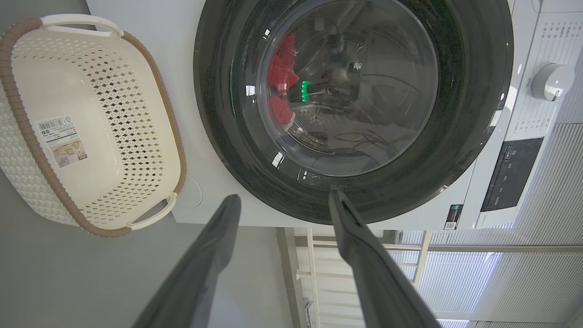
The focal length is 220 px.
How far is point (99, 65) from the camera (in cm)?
35.4
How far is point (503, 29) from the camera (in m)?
0.249
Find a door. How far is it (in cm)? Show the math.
Location: (455, 91)
Edges: (201, 112), (494, 112)
Size in the image = 494 - 201 = 293 px
Physical size: about 43.0 cm
Distance = focal length * physical size / size in the image = 220 * 43.0 / 293 = 32.3 cm
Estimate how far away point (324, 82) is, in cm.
41.1
